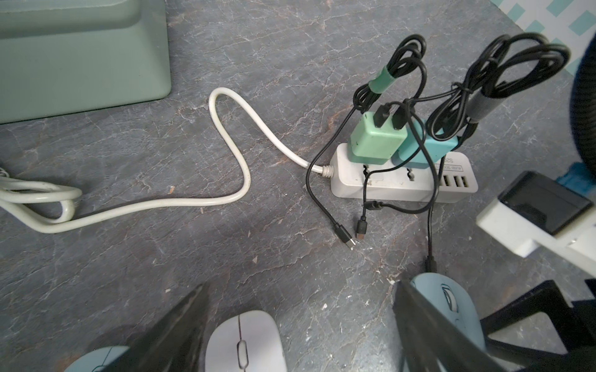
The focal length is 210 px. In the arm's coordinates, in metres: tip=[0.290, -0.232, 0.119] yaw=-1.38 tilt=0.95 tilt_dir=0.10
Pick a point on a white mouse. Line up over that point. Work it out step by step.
White mouse: at (245, 347)
Where the gripper would land: (286, 296)
Error right in the image ≈ -0.031 m
Error up in the image ≈ -0.032 m
Image right, in the arm's axes = (cos(yaw), sin(yaw)) = (cos(-1.38), sin(-1.38)) = (0.190, -0.982)
Image up, in the arm's axes = (-sin(yaw), cos(yaw)) = (0.982, 0.190)
Move = error right × image right + error up × image up = -0.031 × (0.190, -0.982) + (-0.032) × (0.982, 0.190) = (-0.037, 0.024) m
New position = tip + move = (0.290, -0.232) + (-0.037, 0.024) = (0.253, -0.208) m
Length of the move = √((-0.037)² + 0.024²) = 0.044 m
Lined up already (within 0.02 m)? 0.044 ≥ 0.02, so no
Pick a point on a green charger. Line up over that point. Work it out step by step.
Green charger: at (379, 135)
Where the gripper would land: (286, 296)
Error right in the image ≈ 0.072 m
Error up in the image ≈ 0.116 m
Image right, in the arm's axes = (cos(yaw), sin(yaw)) = (cos(-1.38), sin(-1.38)) = (0.190, -0.982)
Image up, in the arm's axes = (-sin(yaw), cos(yaw)) = (0.982, 0.190)
Move = error right × image right + error up × image up = 0.072 × (0.190, -0.982) + 0.116 × (0.982, 0.190) = (0.128, -0.049) m
New position = tip + move = (0.290, -0.232) + (0.128, -0.049) = (0.418, -0.281) m
Length of the move = √(0.128² + (-0.049)²) = 0.137 m
Lined up already (within 0.02 m)? 0.137 ≥ 0.02, so no
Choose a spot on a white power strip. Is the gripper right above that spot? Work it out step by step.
White power strip: at (406, 183)
Where the gripper would land: (286, 296)
Error right in the image ≈ 0.120 m
Error up in the image ≈ 0.097 m
Image right, in the arm's axes = (cos(yaw), sin(yaw)) = (cos(-1.38), sin(-1.38)) = (0.190, -0.982)
Image up, in the arm's axes = (-sin(yaw), cos(yaw)) = (0.982, 0.190)
Move = error right × image right + error up × image up = 0.120 × (0.190, -0.982) + 0.097 × (0.982, 0.190) = (0.118, -0.099) m
New position = tip + move = (0.290, -0.232) + (0.118, -0.099) = (0.408, -0.331) m
Length of the move = √(0.118² + (-0.099)²) = 0.154 m
Lined up (within 0.02 m)? 0.154 ≥ 0.02, so no
